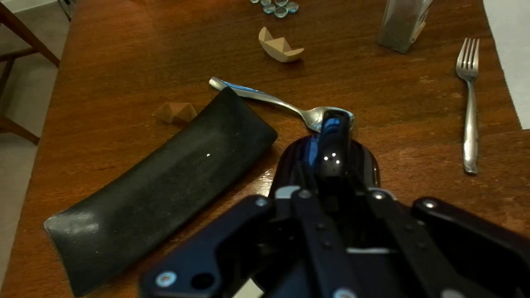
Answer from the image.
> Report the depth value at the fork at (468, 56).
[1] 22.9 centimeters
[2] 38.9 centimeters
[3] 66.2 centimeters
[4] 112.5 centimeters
[2]
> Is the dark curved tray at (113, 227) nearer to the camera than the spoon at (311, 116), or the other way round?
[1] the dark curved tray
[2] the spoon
[1]
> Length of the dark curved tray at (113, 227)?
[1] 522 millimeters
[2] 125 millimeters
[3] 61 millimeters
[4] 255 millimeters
[4]
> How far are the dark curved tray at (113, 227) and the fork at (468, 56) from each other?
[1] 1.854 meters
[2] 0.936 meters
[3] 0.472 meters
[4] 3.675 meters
[3]
